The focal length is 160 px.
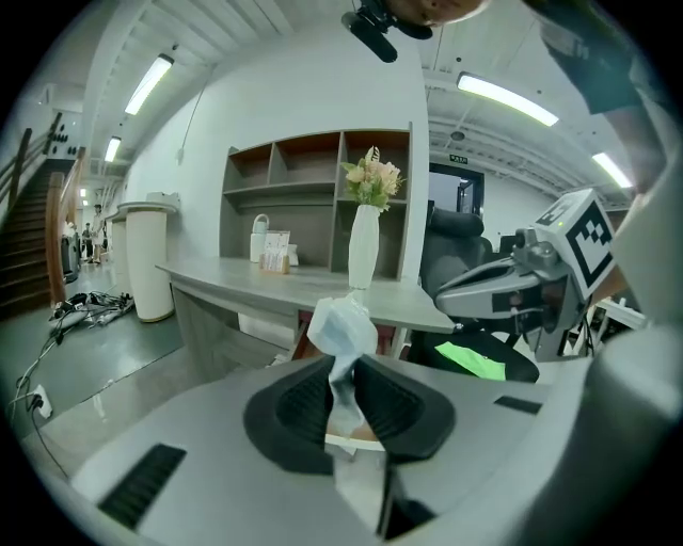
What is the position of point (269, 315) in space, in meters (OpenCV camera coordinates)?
(-0.179, 0.100, 0.358)

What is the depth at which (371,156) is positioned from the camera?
0.32 meters

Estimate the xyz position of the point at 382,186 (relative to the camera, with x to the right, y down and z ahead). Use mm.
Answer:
(92, -212, 355)

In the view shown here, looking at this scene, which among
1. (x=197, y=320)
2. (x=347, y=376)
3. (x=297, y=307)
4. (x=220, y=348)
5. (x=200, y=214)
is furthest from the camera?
(x=200, y=214)

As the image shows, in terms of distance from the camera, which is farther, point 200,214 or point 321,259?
point 200,214

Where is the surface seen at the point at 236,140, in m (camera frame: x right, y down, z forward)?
(-0.679, -0.842, 0.724)

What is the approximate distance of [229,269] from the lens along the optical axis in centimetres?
50.0

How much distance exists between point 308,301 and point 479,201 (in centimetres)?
388.8

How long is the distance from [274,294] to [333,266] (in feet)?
1.14

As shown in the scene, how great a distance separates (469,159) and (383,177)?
11.087ft

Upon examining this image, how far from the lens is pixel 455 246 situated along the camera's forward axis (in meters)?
0.83

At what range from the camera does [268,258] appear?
1.689ft

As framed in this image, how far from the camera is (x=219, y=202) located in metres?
0.82

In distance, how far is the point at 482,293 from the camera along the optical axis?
0.12m

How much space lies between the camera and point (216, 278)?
14.47 inches

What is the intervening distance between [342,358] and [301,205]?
2.403ft

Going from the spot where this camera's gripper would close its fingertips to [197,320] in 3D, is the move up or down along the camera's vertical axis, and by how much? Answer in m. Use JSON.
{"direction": "down", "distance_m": 0.173}

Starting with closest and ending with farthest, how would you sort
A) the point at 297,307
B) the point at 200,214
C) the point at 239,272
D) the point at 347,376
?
the point at 347,376
the point at 297,307
the point at 239,272
the point at 200,214

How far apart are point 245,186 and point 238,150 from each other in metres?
0.19

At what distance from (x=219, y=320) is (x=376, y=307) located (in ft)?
2.90

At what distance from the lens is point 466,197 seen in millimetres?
2894

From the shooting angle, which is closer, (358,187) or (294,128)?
(358,187)

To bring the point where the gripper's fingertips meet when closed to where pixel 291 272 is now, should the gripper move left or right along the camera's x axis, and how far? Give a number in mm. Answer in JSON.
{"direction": "left", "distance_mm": 188}

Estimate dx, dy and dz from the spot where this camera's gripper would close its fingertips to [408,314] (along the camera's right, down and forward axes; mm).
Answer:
(107, 20, 164)

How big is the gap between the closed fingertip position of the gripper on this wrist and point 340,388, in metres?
0.03

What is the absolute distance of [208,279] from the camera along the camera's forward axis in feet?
1.15

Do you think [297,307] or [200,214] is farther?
[200,214]
